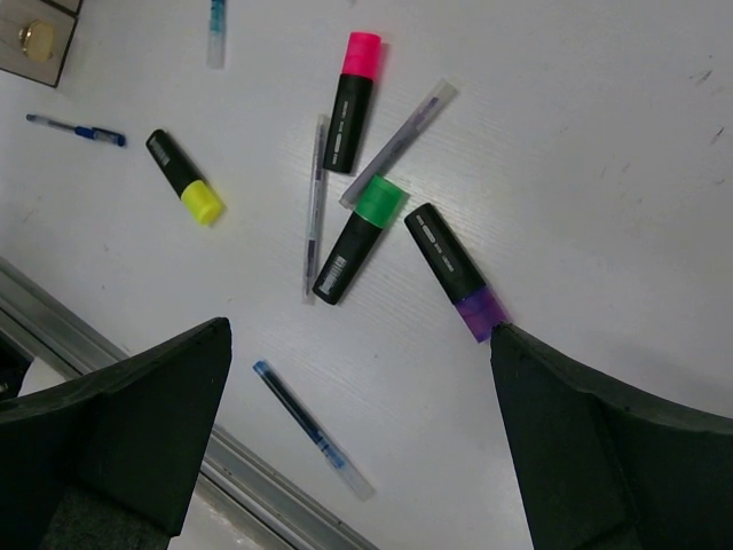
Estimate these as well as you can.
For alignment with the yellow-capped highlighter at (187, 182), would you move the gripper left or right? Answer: left
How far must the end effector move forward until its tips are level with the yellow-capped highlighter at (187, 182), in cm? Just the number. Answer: 23.5
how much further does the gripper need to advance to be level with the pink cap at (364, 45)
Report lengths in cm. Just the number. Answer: 26.4
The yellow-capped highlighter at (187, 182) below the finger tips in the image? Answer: no
